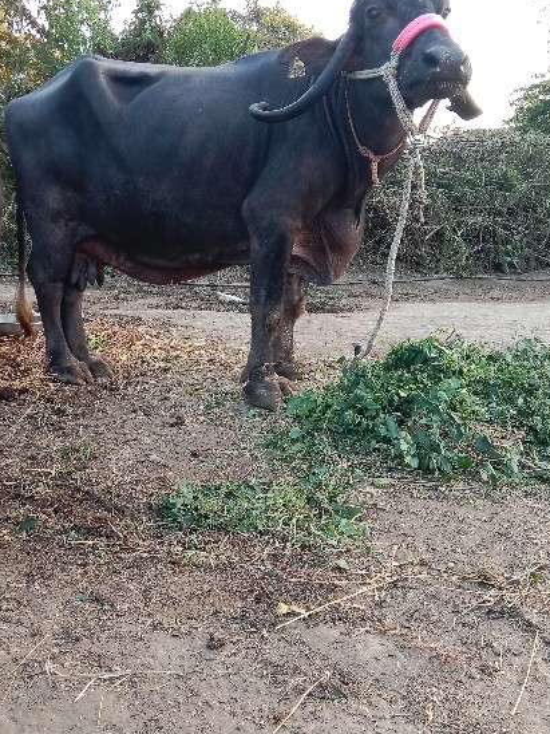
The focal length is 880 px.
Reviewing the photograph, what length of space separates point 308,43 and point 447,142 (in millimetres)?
8912

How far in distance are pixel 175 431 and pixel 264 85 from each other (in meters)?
2.01

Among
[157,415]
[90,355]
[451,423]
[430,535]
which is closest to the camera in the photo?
[430,535]

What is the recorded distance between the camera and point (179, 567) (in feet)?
8.83

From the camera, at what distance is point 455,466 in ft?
11.7

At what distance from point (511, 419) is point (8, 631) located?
2450mm

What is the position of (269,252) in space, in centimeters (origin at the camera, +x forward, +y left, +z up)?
(456, 3, 60)

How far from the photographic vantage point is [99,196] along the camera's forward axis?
5.07m

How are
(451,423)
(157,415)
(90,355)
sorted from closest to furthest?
(451,423), (157,415), (90,355)

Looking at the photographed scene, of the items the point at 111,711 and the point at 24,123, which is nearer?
the point at 111,711

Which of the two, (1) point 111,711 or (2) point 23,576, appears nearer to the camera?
(1) point 111,711

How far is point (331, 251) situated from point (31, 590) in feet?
9.27

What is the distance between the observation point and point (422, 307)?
31.2ft

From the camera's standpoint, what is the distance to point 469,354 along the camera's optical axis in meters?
4.54

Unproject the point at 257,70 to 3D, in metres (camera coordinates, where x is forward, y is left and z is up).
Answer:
(4.87, 0.10, 1.66)

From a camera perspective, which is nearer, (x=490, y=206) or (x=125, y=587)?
(x=125, y=587)

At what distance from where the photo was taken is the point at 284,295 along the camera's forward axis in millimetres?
4753

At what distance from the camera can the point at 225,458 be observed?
3.75 meters

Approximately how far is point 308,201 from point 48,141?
1695mm

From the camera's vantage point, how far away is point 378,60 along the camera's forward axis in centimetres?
434

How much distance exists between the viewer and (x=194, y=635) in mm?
2301

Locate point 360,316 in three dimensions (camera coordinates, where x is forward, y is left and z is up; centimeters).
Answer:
(858, -83, 49)

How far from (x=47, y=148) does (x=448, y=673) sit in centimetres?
404
